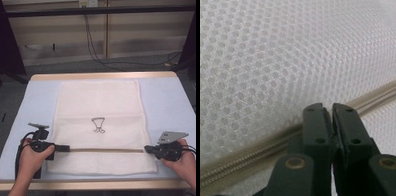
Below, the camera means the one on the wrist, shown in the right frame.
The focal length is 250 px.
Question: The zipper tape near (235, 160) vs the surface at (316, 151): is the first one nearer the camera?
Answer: No.

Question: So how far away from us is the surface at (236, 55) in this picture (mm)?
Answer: Approximately 118 mm.

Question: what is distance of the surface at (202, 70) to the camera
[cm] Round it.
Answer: I'd say 11 cm.

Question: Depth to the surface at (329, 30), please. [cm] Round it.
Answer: The camera is 16 cm from the surface at (329, 30).

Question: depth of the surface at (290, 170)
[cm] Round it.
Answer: I'd estimate 7 cm.

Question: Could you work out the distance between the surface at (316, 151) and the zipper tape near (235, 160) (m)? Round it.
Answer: My estimate is 0.05 m.

